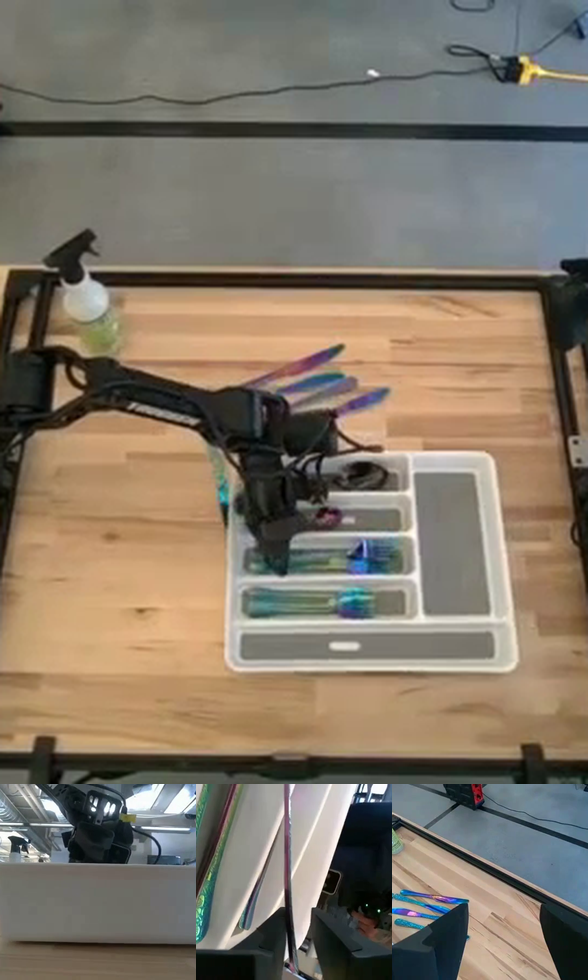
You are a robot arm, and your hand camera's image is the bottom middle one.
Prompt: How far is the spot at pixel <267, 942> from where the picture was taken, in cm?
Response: 6.1 centimetres

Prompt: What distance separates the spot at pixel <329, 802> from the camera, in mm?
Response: 231 millimetres

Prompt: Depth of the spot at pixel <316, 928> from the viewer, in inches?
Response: 3.1 inches

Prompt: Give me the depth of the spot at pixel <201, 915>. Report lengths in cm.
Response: 11.0 centimetres

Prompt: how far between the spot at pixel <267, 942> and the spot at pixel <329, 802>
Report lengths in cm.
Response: 21.7 centimetres

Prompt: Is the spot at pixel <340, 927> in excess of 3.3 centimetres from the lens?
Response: Yes

